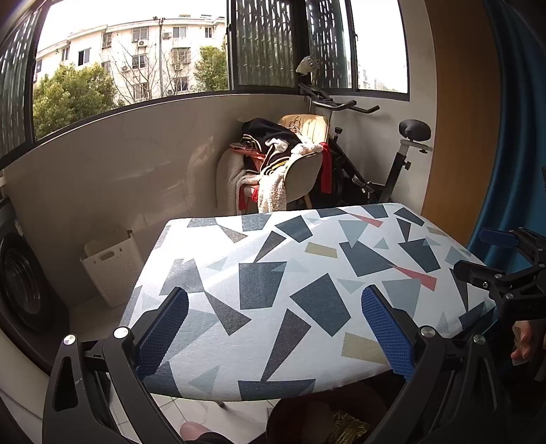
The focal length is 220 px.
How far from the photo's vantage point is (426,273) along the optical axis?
0.429 m

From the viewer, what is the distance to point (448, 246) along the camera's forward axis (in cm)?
50.6

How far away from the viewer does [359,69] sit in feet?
4.364

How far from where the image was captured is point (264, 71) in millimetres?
1506

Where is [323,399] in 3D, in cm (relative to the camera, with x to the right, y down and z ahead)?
(12.5, 43.3, 38.3)

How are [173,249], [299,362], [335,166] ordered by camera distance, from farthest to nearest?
1. [335,166]
2. [173,249]
3. [299,362]

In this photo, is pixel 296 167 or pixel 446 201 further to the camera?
pixel 296 167

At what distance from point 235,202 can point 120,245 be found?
702 millimetres

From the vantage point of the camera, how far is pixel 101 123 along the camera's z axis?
752 mm

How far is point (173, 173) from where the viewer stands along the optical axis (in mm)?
1151

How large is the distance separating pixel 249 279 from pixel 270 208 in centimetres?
59.1

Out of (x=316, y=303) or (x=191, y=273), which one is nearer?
(x=316, y=303)

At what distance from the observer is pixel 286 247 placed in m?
0.577

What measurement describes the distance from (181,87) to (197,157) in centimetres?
53.9

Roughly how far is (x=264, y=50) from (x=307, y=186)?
1.332 m

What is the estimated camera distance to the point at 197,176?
4.159 feet

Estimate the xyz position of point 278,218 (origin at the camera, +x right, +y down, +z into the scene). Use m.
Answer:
(0.019, -0.011, 0.719)

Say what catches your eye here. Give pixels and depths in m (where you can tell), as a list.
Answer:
- blue curtain (519,133)
- white laundry basket (111,269): 0.855 m
- exercise bike (394,175): 1.116 m
